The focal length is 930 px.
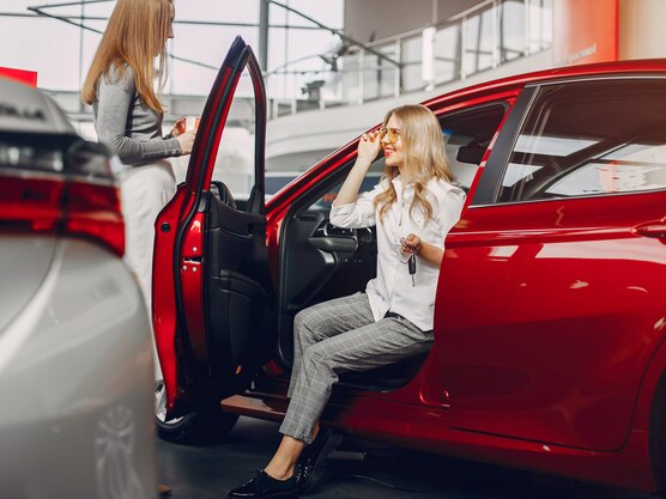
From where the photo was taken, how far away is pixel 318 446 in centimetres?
310

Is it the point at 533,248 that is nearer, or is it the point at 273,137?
the point at 533,248

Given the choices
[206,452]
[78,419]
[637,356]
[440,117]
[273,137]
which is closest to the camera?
[78,419]

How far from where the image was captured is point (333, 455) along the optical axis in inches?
136

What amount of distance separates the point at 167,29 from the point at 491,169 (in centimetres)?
121

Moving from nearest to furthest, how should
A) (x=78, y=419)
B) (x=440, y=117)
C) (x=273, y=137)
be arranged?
(x=78, y=419) < (x=440, y=117) < (x=273, y=137)

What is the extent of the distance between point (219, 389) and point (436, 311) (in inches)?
34.4

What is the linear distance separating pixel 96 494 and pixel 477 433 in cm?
165

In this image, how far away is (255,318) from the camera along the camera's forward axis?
3169 mm

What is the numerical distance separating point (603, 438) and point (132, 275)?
151cm

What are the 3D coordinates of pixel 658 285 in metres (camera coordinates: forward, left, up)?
(2.25, -0.79, -0.09)

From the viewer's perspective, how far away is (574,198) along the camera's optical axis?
2511mm

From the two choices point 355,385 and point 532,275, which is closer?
point 532,275

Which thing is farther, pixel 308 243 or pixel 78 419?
pixel 308 243

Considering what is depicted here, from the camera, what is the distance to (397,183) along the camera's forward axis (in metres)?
3.06

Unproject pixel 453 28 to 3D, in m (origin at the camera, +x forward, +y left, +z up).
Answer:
(13.19, -1.71, 3.14)

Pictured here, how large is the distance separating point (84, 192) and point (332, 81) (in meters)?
16.0

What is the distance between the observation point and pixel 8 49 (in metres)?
16.3

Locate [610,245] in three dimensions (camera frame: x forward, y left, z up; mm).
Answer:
(2343, -699, 9)

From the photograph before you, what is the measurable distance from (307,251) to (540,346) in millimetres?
1229

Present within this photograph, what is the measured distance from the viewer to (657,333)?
2.26 metres

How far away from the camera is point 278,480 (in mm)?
2895

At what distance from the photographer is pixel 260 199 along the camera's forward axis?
3.40 meters
